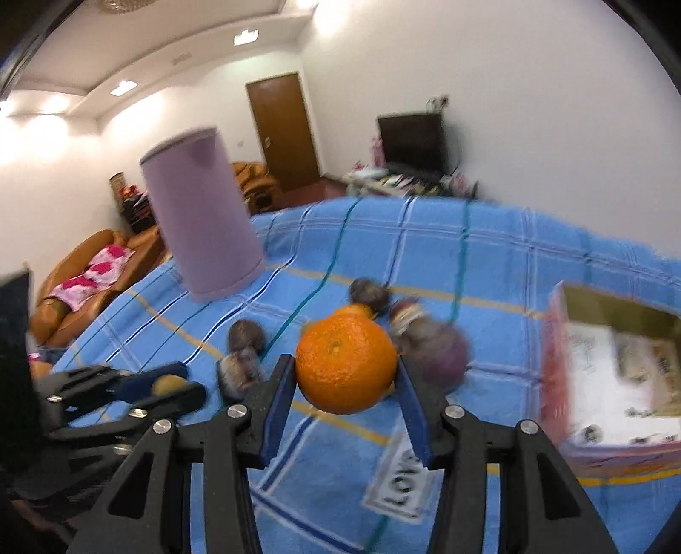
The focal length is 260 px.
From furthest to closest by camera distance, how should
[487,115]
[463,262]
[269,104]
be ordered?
[269,104] > [487,115] > [463,262]

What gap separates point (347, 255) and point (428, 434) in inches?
10.94

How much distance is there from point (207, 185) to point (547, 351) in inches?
15.55

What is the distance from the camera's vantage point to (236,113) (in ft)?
10.373

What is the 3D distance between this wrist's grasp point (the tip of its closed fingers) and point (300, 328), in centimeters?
13.7

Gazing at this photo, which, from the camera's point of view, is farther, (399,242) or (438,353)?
(399,242)

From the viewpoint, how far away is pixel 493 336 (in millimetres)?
205

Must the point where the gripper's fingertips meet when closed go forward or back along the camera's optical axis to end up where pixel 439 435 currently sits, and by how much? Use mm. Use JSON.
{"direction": "back", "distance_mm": 62}

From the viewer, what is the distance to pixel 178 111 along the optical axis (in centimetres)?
265.9

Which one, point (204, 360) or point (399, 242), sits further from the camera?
point (399, 242)

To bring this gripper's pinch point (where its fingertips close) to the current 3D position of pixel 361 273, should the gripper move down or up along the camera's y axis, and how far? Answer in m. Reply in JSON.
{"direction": "up", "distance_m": 0.060}

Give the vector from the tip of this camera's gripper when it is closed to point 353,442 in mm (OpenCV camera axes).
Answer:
(5, 64, 29)

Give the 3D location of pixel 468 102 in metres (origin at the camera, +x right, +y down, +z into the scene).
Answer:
(0.746, -1.145, 1.121)

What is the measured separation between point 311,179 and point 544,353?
15.116ft

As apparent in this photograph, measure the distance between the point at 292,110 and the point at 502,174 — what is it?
12.255 feet

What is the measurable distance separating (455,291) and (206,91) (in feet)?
15.037

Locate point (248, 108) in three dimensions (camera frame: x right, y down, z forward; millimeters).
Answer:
(-1522, -2957, 3200)

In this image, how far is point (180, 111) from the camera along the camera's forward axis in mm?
2679

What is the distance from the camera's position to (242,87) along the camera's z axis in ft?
9.681

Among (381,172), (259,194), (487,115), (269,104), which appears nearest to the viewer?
(487,115)

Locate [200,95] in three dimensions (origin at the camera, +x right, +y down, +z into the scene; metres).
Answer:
(-2.215, -3.068, 2.714)

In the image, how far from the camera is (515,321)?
211 mm

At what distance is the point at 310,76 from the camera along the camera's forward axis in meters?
2.967

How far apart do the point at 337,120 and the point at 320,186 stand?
127.9cm

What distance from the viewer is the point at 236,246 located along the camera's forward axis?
333 mm

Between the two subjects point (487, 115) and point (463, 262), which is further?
point (487, 115)

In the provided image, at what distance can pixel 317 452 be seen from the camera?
0.155m
